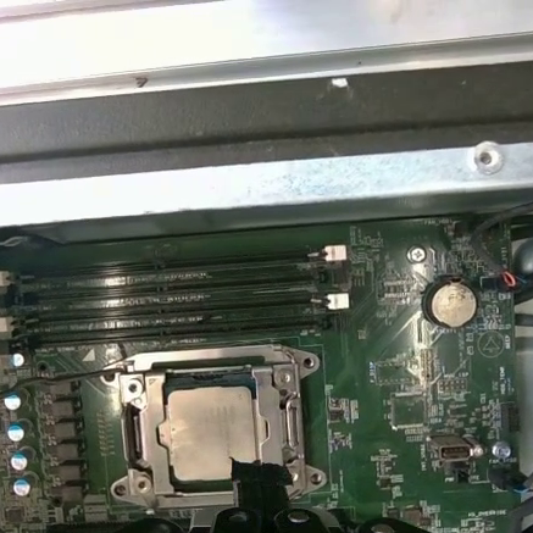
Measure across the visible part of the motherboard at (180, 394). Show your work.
Physical size ≈ 13.6 cm
Endpoints: (173, 238), (187, 521)
Size in the image = √((187 - 173)² + (521 - 238)²) = 283 px
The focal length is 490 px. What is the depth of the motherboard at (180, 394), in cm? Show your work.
Depth = focal length · physical size / size in the image = 490 · 13.6 / 283 = 23.5 cm
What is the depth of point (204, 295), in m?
0.226
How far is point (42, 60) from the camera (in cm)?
24.7
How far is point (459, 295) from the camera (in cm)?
21.9
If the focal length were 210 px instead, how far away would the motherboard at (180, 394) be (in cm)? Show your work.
Depth = focal length · physical size / size in the image = 210 · 13.6 / 283 = 10.1 cm
